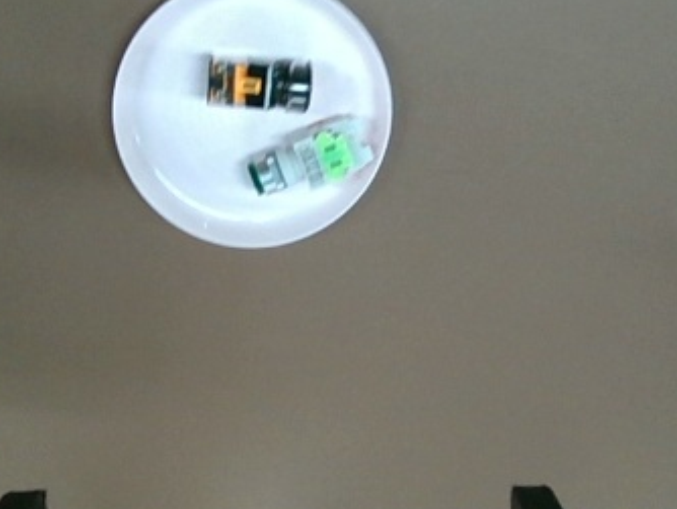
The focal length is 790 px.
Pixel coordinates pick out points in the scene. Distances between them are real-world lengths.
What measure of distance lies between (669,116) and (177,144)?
0.357m

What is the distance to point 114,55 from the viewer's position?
1.646ft

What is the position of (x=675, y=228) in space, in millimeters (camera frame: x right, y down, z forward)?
(263, -21, 611)

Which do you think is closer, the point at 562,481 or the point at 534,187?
the point at 534,187

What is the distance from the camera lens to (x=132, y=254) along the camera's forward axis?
1.828ft

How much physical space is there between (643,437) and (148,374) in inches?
16.67

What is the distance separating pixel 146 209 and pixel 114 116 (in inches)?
2.94

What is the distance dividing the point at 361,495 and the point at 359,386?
0.353ft

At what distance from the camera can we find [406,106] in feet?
1.781

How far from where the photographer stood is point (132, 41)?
0.481 meters

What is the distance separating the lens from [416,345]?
0.620 m

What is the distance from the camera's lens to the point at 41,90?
0.504m

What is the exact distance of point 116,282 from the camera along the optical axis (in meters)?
0.563

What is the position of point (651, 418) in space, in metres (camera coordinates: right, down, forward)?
(0.269, 0.141, 0.681)

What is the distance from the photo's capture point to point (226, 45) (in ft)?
1.648

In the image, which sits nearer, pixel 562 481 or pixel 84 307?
pixel 84 307

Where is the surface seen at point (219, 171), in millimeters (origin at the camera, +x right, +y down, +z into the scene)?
(-81, -57, 536)

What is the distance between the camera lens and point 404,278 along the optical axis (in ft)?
1.952

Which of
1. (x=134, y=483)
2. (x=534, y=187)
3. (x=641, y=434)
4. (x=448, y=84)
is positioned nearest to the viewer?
(x=448, y=84)

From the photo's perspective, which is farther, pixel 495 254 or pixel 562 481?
pixel 562 481

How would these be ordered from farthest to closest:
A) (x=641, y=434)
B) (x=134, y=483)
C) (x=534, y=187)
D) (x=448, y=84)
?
1. (x=641, y=434)
2. (x=134, y=483)
3. (x=534, y=187)
4. (x=448, y=84)

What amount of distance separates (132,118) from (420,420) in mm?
332

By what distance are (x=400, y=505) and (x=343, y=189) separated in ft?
0.971
